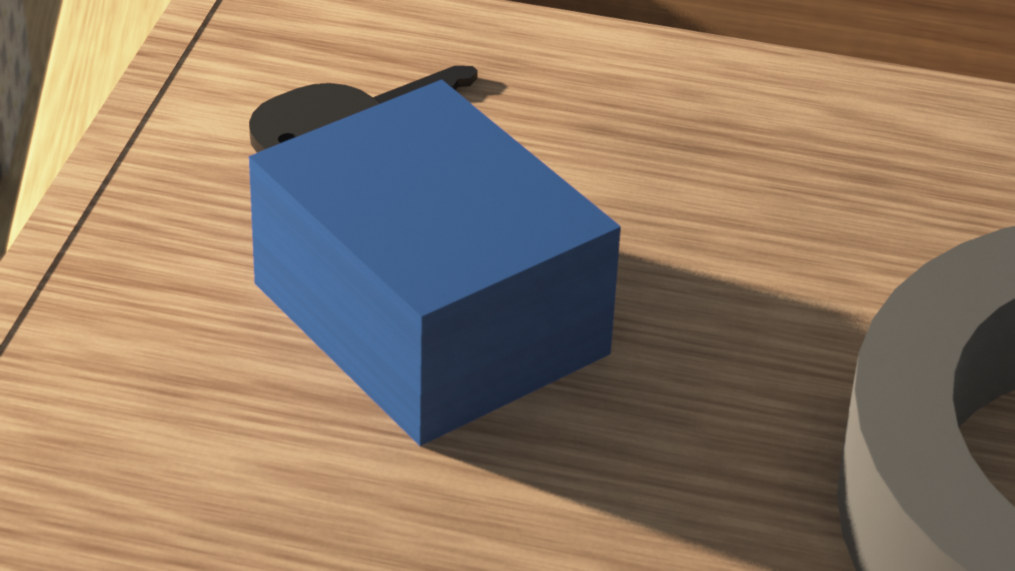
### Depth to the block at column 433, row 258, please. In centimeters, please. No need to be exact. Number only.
41

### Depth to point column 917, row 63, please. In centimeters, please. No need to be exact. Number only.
62

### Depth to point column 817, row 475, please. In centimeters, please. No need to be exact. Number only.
41

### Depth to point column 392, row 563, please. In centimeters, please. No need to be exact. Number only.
39

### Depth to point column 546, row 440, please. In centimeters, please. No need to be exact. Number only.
42

